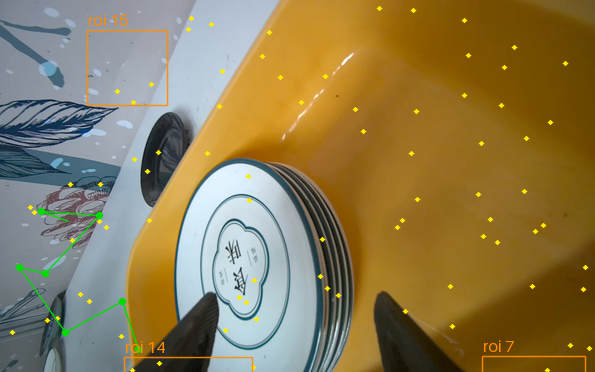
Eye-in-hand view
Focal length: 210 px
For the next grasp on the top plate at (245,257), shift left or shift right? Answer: Left.
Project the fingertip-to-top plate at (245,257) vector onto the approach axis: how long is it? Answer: 7.1 centimeters.
